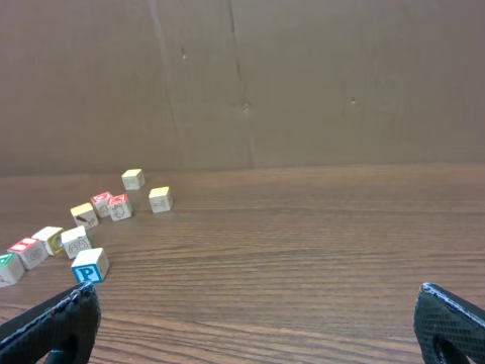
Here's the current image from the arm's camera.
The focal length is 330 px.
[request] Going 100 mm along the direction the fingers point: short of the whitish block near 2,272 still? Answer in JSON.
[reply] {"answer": true}
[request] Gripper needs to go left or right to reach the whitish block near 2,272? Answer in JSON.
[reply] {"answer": "left"}
